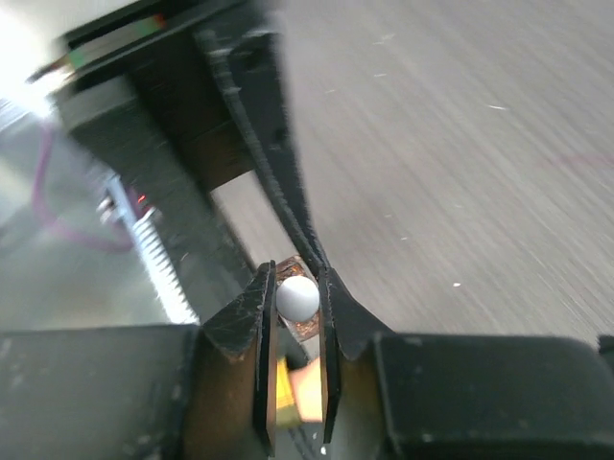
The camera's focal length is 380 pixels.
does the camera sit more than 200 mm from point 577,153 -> Yes.
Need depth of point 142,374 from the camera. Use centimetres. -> Roughly 3.2 cm.
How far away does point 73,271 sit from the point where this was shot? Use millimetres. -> Roughly 524 mm.
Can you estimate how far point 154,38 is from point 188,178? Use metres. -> Roughly 0.043 m.
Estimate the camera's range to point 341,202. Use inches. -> Roughly 18.9 in.
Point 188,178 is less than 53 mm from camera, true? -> No.
